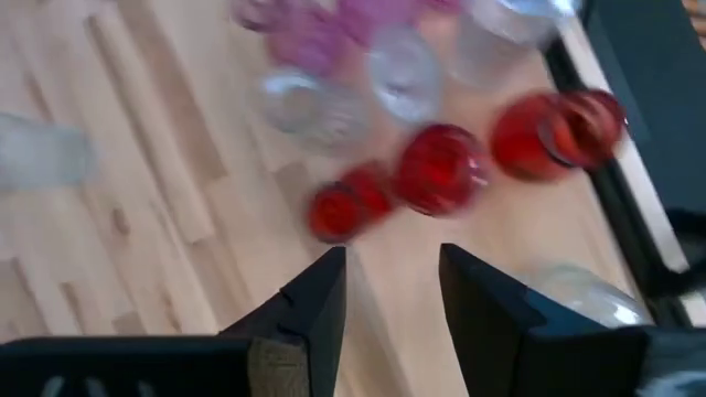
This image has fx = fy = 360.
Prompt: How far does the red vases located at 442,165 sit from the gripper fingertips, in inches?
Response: 3.4 inches

